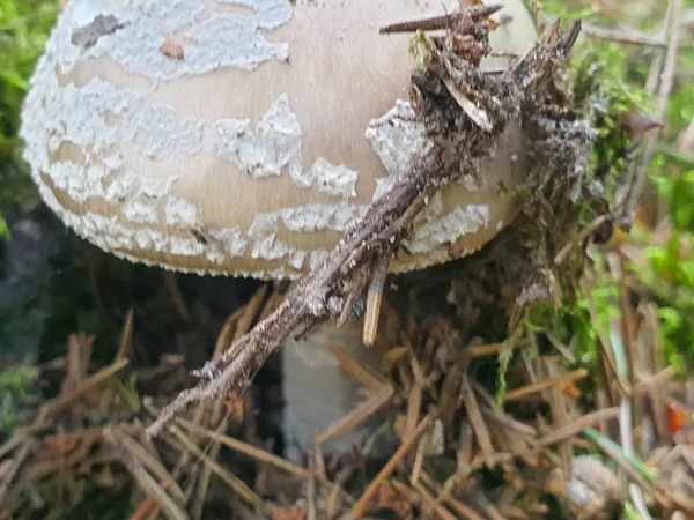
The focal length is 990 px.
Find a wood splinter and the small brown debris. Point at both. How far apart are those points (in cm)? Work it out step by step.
Wood splinter: pixel (375, 299), depth ≈ 12.3 cm
Small brown debris: pixel (95, 30), depth ≈ 14.4 cm
Gap across the image ≈ 5.5 cm
Depth gap = 14.4 - 12.3 = 2.1 cm
Distance = sqrt(gap across the image^2 + depth gap^2) = sqrt(5.5^2 + 2.1^2) = 5.9 cm
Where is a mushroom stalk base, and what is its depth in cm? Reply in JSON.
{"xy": [324, 388], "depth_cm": 17.8}
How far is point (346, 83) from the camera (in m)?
0.136
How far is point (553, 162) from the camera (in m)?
0.142
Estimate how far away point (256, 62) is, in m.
0.137
